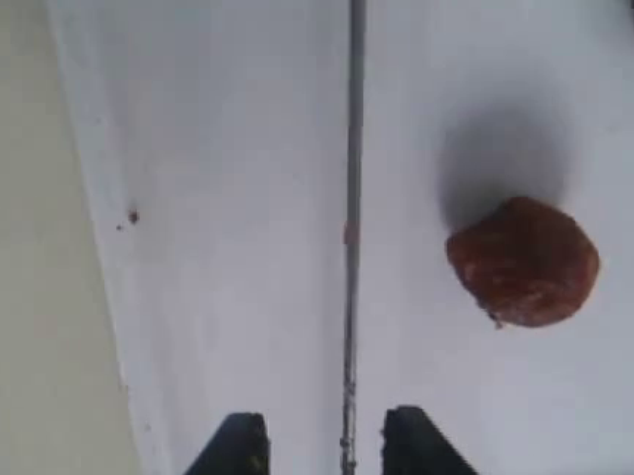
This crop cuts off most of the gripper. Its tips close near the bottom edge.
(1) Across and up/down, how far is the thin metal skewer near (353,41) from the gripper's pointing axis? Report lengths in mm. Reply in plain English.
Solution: Shift 6 mm to the right and 65 mm up.
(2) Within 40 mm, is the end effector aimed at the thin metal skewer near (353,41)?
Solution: no
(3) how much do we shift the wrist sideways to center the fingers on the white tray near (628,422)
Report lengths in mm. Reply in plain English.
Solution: 67 mm to the right, more or less.
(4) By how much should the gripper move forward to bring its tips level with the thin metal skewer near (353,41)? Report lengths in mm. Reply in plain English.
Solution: About 36 mm along the axis.
